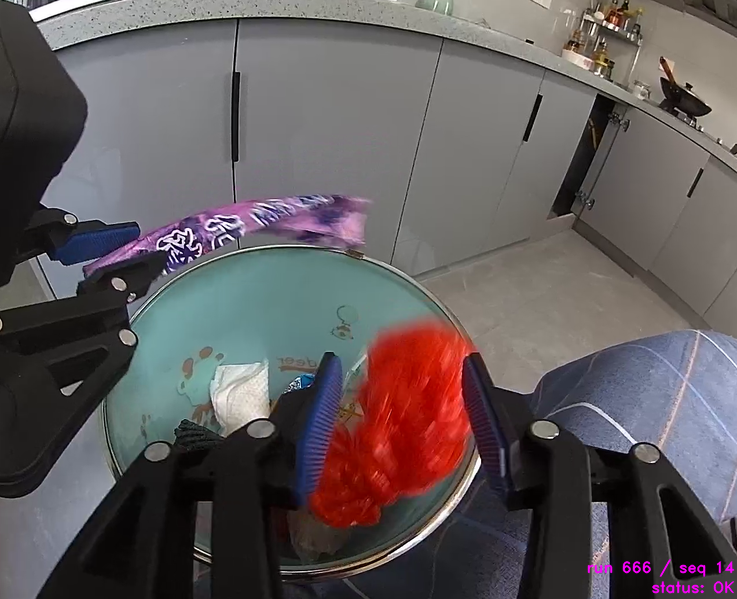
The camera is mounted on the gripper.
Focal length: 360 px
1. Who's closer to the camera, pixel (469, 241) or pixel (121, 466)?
Pixel (121, 466)
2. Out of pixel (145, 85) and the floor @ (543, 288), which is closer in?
Pixel (145, 85)
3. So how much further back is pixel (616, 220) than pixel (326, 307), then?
About 1120 millimeters
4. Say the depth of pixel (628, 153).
About 1236 millimeters
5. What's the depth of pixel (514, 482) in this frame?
About 65 millimeters
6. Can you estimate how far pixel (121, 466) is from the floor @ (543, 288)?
About 1379 millimeters
